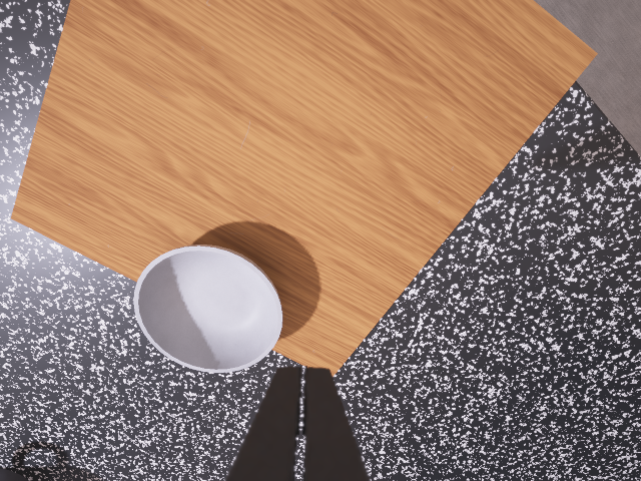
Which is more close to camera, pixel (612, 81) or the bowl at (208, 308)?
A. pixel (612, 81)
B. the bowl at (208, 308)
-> B
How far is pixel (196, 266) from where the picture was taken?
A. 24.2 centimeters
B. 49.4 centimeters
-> A
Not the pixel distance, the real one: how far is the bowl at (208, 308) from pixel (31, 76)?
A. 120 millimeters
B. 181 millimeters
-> B
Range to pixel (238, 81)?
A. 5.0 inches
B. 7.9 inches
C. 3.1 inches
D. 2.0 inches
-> B
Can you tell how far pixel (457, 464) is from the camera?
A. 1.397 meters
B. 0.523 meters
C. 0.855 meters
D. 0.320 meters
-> D
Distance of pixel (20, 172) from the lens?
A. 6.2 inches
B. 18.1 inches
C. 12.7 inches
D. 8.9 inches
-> D
